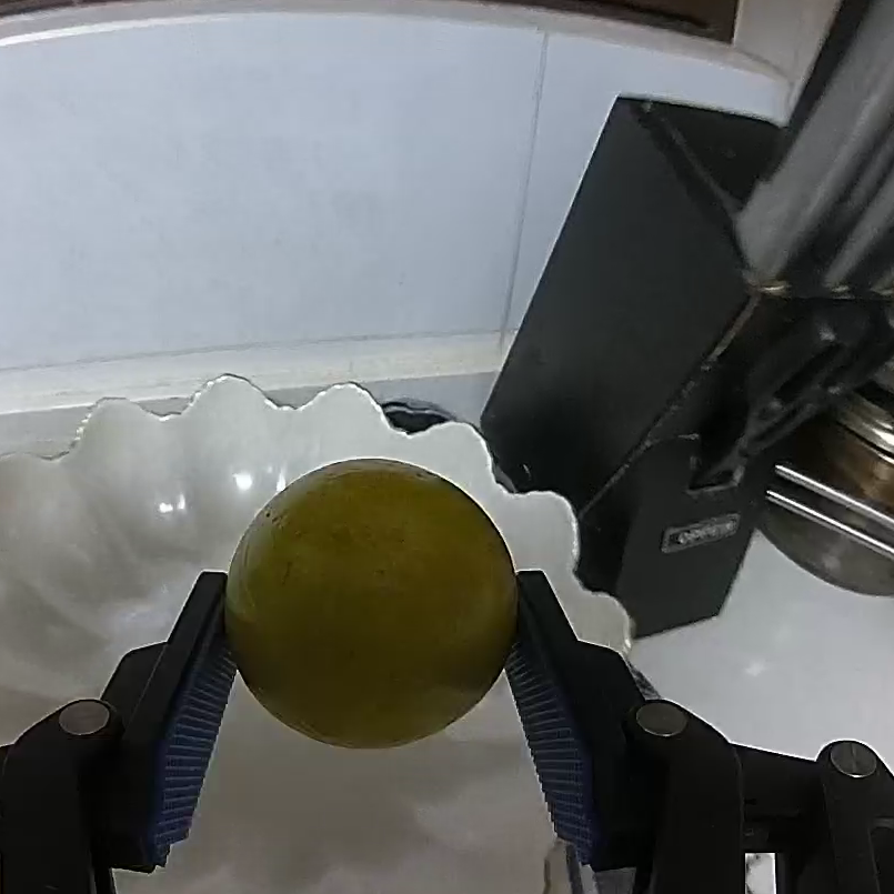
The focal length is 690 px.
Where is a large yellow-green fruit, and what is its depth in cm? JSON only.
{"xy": [370, 588], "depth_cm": 9.4}
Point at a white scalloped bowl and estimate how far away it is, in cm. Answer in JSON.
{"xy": [327, 869], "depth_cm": 21.0}
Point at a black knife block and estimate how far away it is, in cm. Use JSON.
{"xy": [648, 327], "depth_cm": 23.5}
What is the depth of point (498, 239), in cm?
38.7
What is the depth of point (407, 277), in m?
0.390
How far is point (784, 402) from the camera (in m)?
0.208
